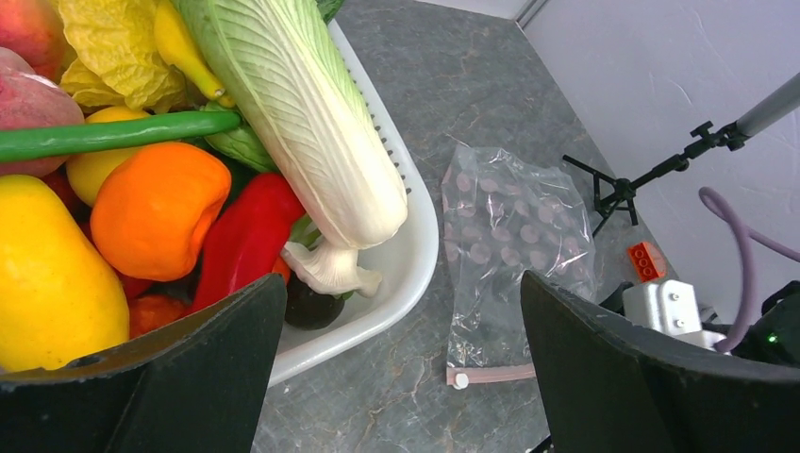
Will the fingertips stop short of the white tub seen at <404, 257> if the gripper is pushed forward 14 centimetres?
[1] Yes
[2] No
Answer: 2
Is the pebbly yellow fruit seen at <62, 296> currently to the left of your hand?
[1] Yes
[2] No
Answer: 1
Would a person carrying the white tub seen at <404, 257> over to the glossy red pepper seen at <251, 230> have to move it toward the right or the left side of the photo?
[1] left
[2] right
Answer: 1
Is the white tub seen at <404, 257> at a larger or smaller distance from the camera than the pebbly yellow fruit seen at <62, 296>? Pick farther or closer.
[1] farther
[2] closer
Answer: 1
